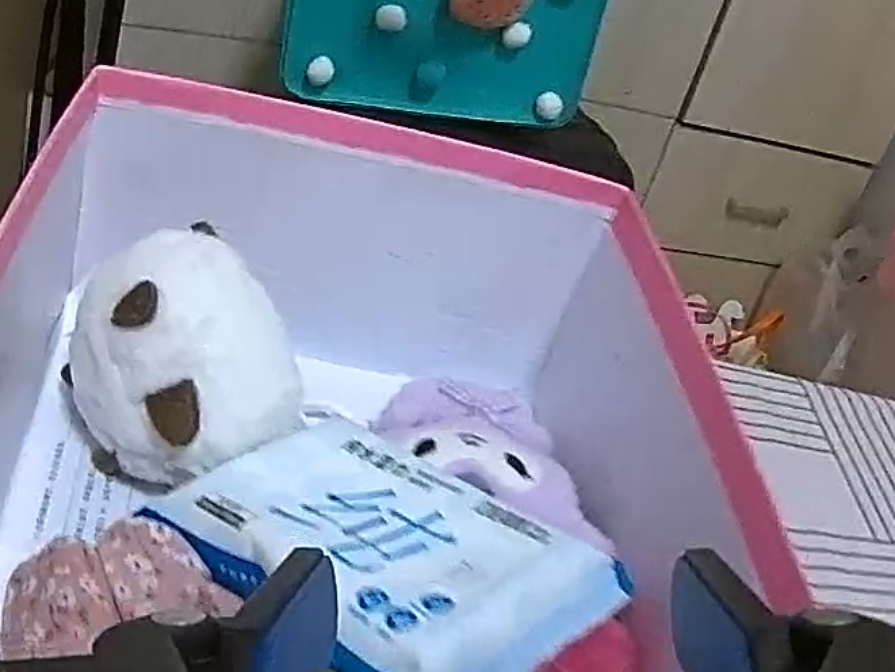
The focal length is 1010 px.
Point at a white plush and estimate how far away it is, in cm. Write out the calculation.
Pixel: (214, 358)
Opposite edges: (126, 251), (224, 461)
Span in pixels = √((224 - 126)² + (461 - 251)²) = 232 px
True span ≈ 7.4 cm
Distance from the camera = focal length × true span / span in pixels = 1010 × 7.4 / 232 = 32.2 cm
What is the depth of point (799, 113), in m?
1.308
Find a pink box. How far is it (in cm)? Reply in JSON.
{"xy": [410, 254], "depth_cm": 38.6}
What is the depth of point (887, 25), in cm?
124.9
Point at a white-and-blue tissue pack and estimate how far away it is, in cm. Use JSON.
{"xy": [455, 590], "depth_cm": 24.9}
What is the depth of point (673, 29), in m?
1.187
